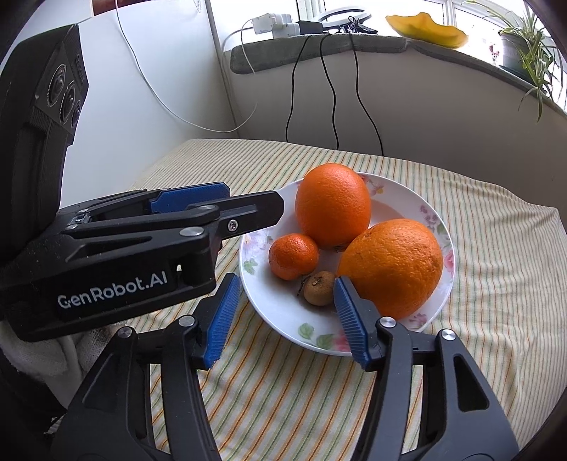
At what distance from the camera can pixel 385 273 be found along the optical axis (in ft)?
0.332

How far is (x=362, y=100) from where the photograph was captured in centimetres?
37.6

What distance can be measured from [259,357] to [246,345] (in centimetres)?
1.4

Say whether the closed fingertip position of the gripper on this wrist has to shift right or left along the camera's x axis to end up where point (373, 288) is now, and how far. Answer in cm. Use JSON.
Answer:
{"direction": "right", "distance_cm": 4.5}

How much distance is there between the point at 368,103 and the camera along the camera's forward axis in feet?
1.232

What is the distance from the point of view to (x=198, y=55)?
396 millimetres

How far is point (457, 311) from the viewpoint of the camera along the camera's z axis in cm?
12.9

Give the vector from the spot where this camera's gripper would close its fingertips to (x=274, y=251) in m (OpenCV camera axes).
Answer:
(-0.008, -0.016, 0.027)

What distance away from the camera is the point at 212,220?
0.266 feet

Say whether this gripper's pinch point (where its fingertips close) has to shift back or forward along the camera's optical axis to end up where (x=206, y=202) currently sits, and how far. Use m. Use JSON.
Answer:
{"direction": "back", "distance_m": 0.035}

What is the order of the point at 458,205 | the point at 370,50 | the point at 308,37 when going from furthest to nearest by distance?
the point at 308,37 → the point at 370,50 → the point at 458,205

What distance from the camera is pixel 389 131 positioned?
40.2 centimetres

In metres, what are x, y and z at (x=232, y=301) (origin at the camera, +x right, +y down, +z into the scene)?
(-0.026, 0.039, 0.101)

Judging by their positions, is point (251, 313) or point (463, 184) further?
point (463, 184)

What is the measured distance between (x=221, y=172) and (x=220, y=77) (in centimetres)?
37.1

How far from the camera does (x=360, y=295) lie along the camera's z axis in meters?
0.110

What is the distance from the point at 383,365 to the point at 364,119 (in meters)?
0.464

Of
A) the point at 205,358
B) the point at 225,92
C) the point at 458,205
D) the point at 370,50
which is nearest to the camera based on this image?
the point at 205,358

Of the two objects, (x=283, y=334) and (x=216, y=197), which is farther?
(x=216, y=197)

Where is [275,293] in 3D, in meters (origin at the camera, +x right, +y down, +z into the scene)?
(-0.007, 0.051, 0.155)

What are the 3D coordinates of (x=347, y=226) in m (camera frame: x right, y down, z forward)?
(0.045, 0.002, 0.153)

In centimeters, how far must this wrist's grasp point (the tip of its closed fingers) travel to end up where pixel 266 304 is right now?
2.7

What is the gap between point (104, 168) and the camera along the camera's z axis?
0.306 m

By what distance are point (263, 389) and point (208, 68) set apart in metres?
0.639

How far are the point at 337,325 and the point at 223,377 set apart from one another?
92 millimetres

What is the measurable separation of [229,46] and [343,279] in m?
0.636

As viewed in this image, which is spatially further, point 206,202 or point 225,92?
point 225,92
